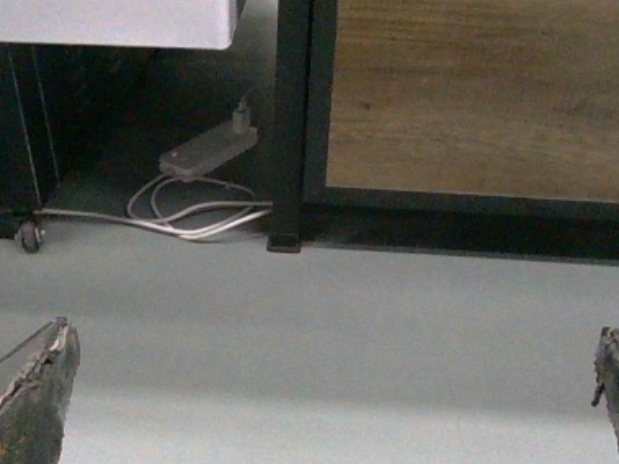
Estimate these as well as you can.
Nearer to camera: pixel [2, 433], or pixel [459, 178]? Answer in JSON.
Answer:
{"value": "pixel [2, 433]"}
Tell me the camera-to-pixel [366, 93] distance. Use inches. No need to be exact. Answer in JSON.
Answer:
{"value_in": 35}
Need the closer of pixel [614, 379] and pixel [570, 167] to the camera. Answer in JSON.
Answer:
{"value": "pixel [614, 379]"}
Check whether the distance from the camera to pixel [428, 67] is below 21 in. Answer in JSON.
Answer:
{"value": false}
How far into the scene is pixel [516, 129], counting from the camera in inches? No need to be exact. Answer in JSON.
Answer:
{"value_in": 37}
